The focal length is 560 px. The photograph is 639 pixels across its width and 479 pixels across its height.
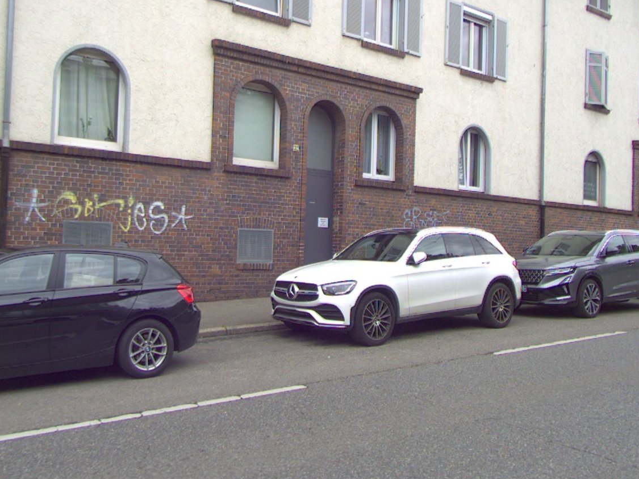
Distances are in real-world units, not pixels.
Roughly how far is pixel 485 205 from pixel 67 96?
1154cm

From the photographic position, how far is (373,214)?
13848 mm

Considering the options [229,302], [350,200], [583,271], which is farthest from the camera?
[350,200]

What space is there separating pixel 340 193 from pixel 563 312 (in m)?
4.99

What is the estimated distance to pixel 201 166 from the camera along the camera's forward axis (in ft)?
35.6

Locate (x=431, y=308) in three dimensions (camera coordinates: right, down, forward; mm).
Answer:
(1725, 1035, 9173)

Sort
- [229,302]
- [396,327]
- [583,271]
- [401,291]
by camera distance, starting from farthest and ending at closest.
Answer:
[583,271] > [229,302] > [396,327] > [401,291]

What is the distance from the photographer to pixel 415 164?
1476cm

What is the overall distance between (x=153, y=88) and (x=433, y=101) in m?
7.81

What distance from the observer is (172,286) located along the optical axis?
6.32 m

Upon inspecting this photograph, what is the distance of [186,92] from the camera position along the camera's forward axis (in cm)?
1064

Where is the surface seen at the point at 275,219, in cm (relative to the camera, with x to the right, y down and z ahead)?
(-97, -40, 1198)

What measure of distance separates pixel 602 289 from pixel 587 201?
8943 millimetres

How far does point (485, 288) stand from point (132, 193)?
6.33 metres

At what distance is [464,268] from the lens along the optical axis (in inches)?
370

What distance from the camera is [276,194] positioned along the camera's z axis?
39.2ft

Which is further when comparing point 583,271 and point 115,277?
point 583,271

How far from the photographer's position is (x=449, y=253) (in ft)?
30.5

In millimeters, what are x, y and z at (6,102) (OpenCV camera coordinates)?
(-5169, -2176, 8585)

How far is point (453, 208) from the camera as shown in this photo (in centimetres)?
1562

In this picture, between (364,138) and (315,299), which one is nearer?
(315,299)

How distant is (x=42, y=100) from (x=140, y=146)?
188cm

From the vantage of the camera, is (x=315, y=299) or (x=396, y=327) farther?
(x=396, y=327)
